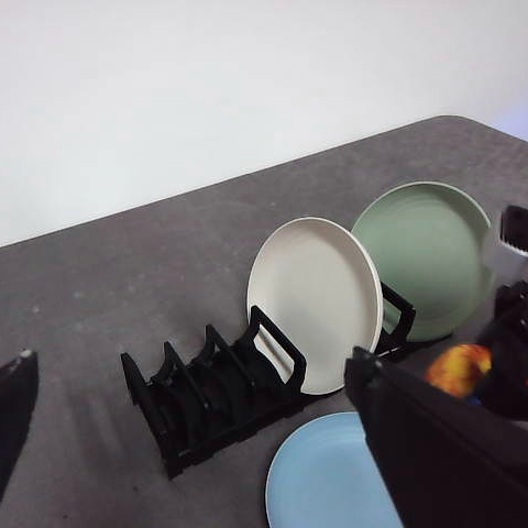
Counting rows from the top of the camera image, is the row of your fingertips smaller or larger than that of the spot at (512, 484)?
The row number is smaller for the fingertips.
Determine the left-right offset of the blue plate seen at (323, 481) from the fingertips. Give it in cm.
About 13.0 centimeters to the right.
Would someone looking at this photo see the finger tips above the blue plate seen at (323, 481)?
Yes.
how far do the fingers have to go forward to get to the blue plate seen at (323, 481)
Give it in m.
Roughly 0.281 meters.
